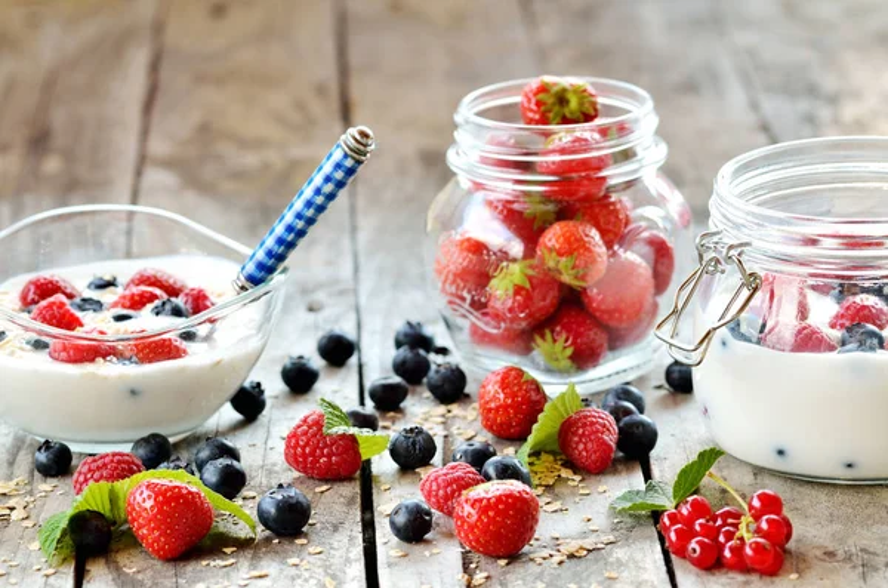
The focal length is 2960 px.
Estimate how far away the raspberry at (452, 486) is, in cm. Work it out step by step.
Opposite edges: (468, 464), (428, 505)
Physical span ≈ 1.9 cm
Span in the image = √((468 - 428)² + (505 - 464)²) = 57 px
Depth = focal length · physical span / span in the image = 2960 · 1.9 / 57 = 98.7 cm
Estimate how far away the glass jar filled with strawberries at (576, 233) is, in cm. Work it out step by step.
Opposite edges: (550, 75), (552, 392)
Physical span ≈ 11.1 cm
Span in the image = √((552 - 550)² + (392 - 75)²) = 317 px
Depth = focal length · physical span / span in the image = 2960 · 11.1 / 317 = 103.6 cm
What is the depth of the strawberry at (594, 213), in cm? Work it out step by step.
Opposite edges: (567, 204), (621, 239)
Physical span ≈ 2.2 cm
Span in the image = √((621 - 567)² + (239 - 204)²) = 64 px
Depth = focal length · physical span / span in the image = 2960 · 2.2 / 64 = 101.8 cm
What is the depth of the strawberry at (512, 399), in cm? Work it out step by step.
Opposite edges: (511, 365), (511, 441)
Physical span ≈ 2.6 cm
Span in the image = 441 - 365 = 76 px
Depth = focal length · physical span / span in the image = 2960 · 2.6 / 76 = 101.3 cm
